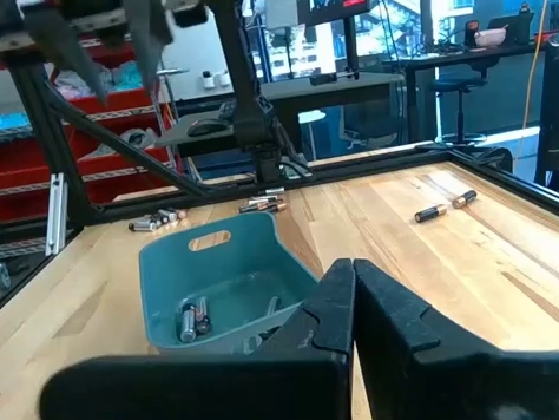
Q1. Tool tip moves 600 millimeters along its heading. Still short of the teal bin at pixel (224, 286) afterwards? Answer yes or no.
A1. No

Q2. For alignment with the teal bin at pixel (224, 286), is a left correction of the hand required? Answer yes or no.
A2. Yes

